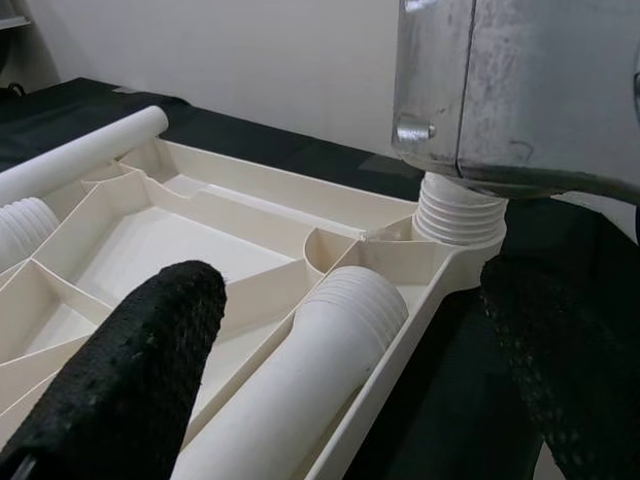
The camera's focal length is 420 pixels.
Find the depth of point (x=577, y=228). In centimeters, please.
33.4 cm
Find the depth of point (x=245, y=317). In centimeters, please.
26.4 cm
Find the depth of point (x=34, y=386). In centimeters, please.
21.2 cm
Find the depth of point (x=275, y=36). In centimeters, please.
46.8 cm
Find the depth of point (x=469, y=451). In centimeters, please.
19.9 cm
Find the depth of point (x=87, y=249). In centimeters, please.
33.5 cm
